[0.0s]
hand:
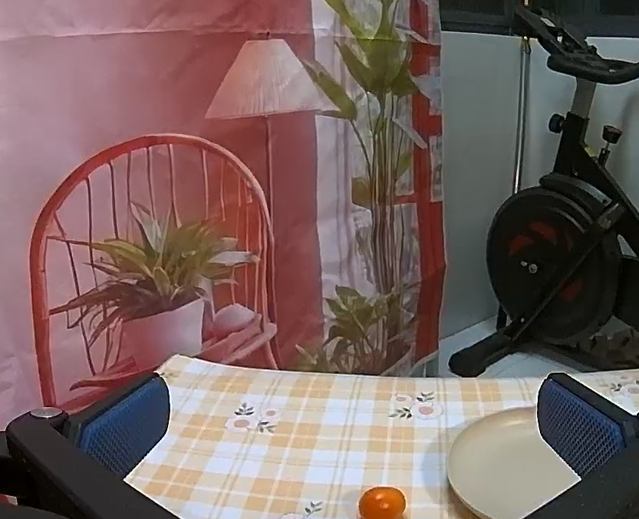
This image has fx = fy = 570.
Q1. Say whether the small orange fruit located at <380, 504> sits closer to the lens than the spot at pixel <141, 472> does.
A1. yes

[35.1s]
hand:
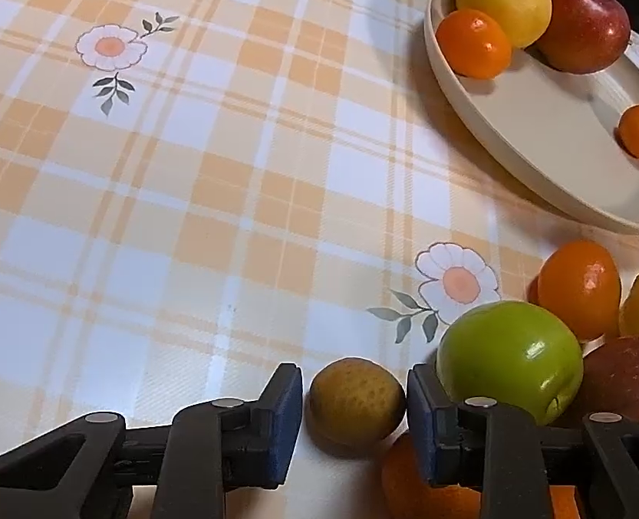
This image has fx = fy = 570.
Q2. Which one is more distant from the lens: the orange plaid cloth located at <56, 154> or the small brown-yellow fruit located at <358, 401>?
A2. the orange plaid cloth

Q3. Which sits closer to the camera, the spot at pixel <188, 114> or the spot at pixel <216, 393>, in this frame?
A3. the spot at pixel <216, 393>

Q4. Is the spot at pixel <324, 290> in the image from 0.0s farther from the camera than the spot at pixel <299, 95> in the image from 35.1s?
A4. yes

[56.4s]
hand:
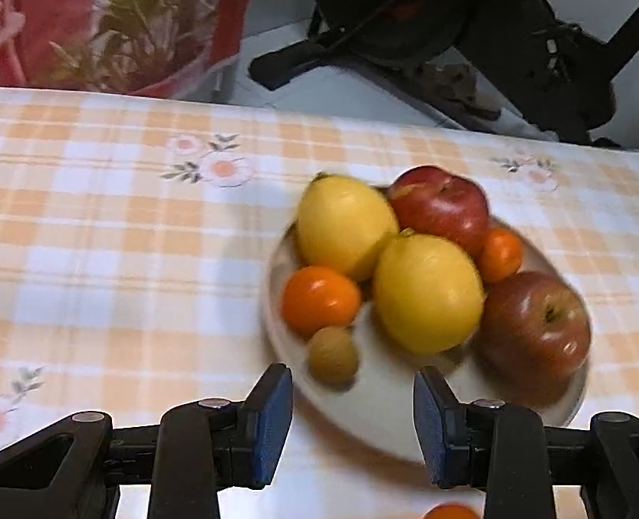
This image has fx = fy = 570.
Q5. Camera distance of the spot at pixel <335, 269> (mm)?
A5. 312mm

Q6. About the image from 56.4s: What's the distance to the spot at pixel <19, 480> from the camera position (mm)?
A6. 80mm

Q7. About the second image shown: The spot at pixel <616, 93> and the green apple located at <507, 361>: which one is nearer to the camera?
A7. the green apple located at <507, 361>

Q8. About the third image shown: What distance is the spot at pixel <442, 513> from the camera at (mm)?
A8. 233mm

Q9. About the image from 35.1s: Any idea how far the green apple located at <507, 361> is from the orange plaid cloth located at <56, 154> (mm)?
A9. 166mm

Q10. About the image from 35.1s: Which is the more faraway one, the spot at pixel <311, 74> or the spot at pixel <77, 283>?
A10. the spot at pixel <311, 74>

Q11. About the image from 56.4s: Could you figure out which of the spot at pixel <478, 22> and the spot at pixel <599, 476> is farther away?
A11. the spot at pixel <478, 22>

